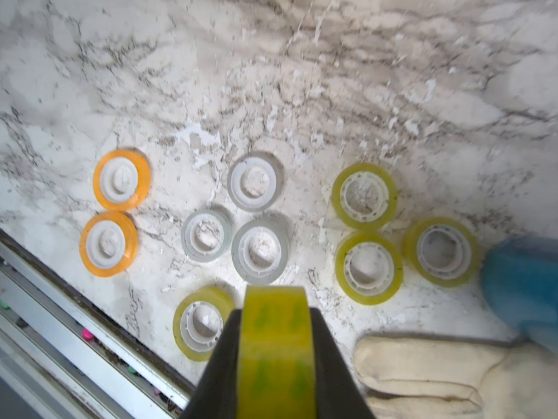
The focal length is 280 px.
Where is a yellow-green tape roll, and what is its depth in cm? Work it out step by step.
Position in the image: (440, 246)
Edges: (419, 273), (464, 227)
Apparent span = √((464 - 419)² + (273 - 227)²) = 64 px
Physical span ≈ 4.4 cm
Distance from the camera = focal length × physical span / apparent span = 280 × 4.4 / 64 = 19.2 cm
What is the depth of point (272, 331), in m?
0.07
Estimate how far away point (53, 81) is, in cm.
28.7
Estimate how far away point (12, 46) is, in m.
0.30
